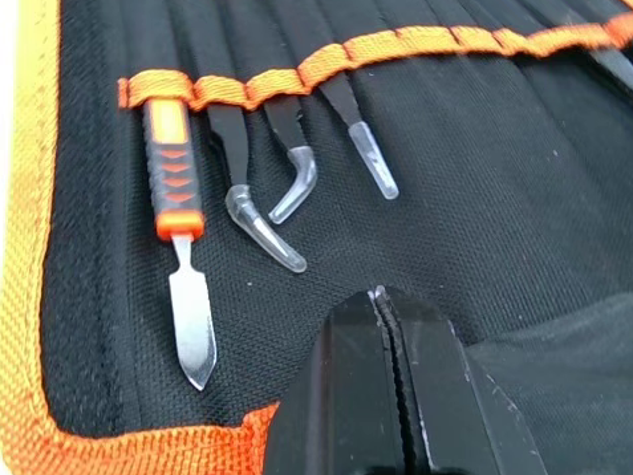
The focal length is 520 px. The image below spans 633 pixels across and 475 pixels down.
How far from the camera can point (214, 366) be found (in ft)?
0.298

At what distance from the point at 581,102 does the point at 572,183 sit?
3.1 centimetres

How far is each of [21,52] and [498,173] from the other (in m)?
0.113

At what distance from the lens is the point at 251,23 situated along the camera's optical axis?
0.141 metres

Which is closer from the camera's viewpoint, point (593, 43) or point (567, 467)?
point (567, 467)

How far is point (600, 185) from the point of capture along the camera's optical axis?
0.126 meters

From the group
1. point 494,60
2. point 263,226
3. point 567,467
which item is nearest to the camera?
point 567,467

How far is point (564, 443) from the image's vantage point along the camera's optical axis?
0.085 metres

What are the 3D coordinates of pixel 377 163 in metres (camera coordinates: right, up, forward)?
(0.014, 0.017, 0.119)

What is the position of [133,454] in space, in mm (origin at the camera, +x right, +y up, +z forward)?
(-28, -33, 80)

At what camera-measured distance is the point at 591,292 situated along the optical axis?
0.107 metres

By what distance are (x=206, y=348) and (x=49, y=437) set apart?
2.7 centimetres

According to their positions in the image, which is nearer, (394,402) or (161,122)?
(394,402)

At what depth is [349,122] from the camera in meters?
0.124

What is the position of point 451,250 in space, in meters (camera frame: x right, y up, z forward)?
(0.028, -0.003, 0.108)

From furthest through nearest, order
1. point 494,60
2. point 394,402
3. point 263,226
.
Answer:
point 494,60, point 263,226, point 394,402

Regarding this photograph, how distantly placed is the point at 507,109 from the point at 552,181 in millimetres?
23

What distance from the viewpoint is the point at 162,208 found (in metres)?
0.100

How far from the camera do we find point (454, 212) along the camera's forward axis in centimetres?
11.2

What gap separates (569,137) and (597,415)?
0.246 feet

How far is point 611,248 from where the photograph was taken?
115 millimetres

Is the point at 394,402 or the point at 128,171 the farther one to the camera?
the point at 128,171

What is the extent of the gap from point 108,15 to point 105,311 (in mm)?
81
